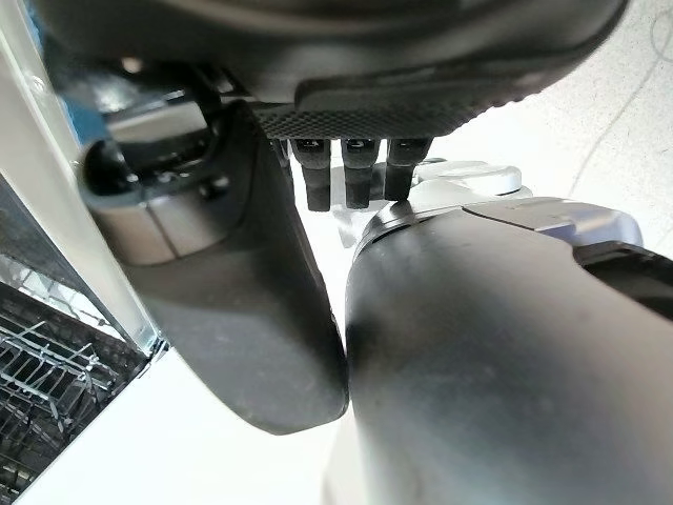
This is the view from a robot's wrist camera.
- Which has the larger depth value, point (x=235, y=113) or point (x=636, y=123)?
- point (x=636, y=123)
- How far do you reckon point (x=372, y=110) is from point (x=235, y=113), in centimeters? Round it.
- 3 centimeters
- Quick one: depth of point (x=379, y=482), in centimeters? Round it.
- 6 centimeters
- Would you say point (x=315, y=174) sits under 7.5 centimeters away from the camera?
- no
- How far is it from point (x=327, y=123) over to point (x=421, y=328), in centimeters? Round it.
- 5 centimeters
